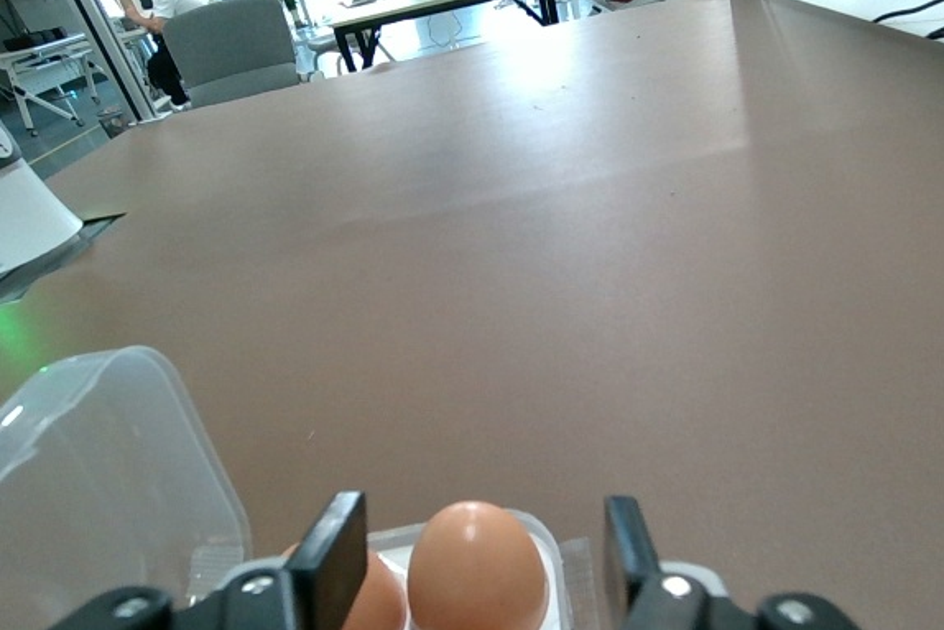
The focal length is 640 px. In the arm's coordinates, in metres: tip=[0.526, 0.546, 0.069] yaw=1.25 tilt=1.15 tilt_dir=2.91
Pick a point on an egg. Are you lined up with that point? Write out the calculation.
Egg: at (477, 579)
Going straight down, the gripper lands at: (504, 567)
Error right in the picture ~ -0.008 m
Error up in the picture ~ -0.003 m
Picture right, in the arm's axes = (cos(yaw), sin(yaw)) = (cos(1.25), sin(1.25)) = (0.315, 0.949)
Picture up, in the arm's axes = (-sin(yaw), cos(yaw)) = (-0.949, 0.315)
Move = error right * picture right + error up * picture up = -0.008 * (0.315, 0.949) + (-0.003) * (-0.949, 0.315) = (0.000, -0.009) m
New position = tip + move = (0.526, 0.546) + (0.000, -0.009) = (0.526, 0.537) m
Length of the move = sqrt(0.000**2 + (-0.009)**2) = 0.009 m
Lined up (within 0.02 m)? 0.009 < 0.02, so yes
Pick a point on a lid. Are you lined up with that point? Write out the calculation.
Lid: at (99, 453)
Going straight down, the gripper lands at: (504, 567)
Error right in the picture ~ -0.089 m
Error up in the picture ~ 0.004 m
Picture right, in the arm's axes = (cos(yaw), sin(yaw)) = (cos(1.25), sin(1.25)) = (0.315, 0.949)
Picture up, in the arm's axes = (-sin(yaw), cos(yaw)) = (-0.949, 0.315)
Move = error right * picture right + error up * picture up = -0.089 * (0.315, 0.949) + 0.004 * (-0.949, 0.315) = (-0.032, -0.083) m
New position = tip + move = (0.526, 0.546) + (-0.032, -0.083) = (0.494, 0.463) m
Length of the move = sqrt((-0.032)**2 + (-0.083)**2) = 0.089 m
Lined up (within 0.02 m)? 0.089 >= 0.02, so no
